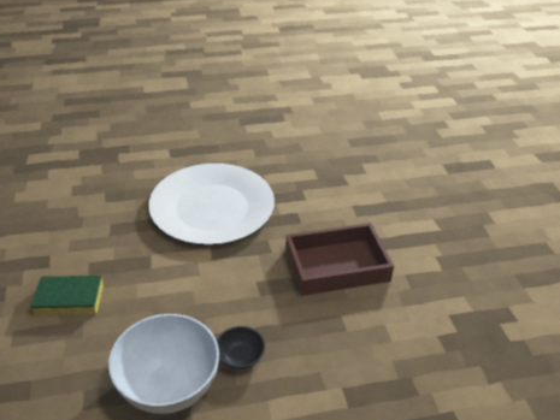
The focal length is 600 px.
What depth does the camera see the tray at pixel x=337, y=258 at? Give it in cm.

118.3cm

Depth to the sponge at pixel x=68, y=295, please. Give it in cm.

105.8cm

Let me know the depth of the bowl at pixel x=240, y=347. Give it in cm.

101.4cm

Depth to the spot at x=49, y=352, please. Give it in cm.

99.8cm

Tell me the distance from the viewpoint to the spot at x=186, y=179. Give it in cm.

134.2cm

